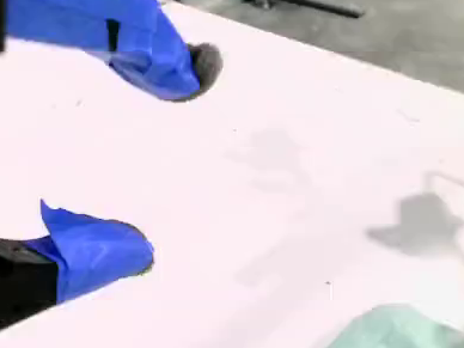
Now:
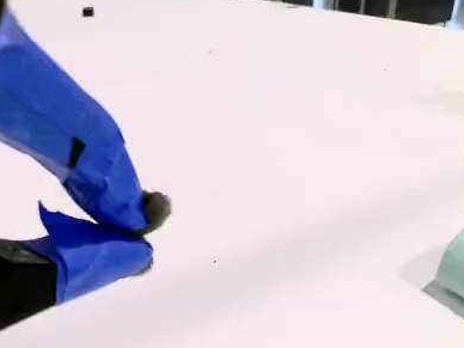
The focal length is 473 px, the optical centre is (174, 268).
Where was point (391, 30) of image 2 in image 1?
[254, 54]
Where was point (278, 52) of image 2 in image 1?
[151, 112]
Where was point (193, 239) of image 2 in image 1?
out of view
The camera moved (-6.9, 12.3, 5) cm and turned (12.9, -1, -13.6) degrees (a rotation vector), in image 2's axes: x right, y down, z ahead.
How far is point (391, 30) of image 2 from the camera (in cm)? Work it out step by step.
Match in image 1: (254, 54)
Lens distortion: small
Corrected for the turn = (254, 54) rotated by (-12.9, 1, 13.6) degrees = (290, 194)
Disparity in y = 194 - 30 = 164 px
Pixels from centre = 194 - 268 = -74 px
Depth = (focal length · move down - pixels from centre · move ahead) / disparity = (473 · 12.3 - (-74) · 5) / 164 = (5817.9 - (-370)) / 164 = 6187.9 / 164 = 37.7 cm
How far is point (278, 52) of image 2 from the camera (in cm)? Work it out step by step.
Match in image 1: (151, 112)
Lens distortion: small
Corrected for the turn = (151, 112) rotated by (-12.9, 1, 13.6) degrees = (183, 223)
Disparity in y = 223 - 52 = 171 px
Pixels from centre = 223 - 268 = -45 px
Depth = (focal length · move down - pixels from centre · move ahead) / disparity = (473 · 12.3 - (-45) · 5) / 171 = (5817.9 - (-225)) / 171 = 6042.9 / 171 = 35.3 cm
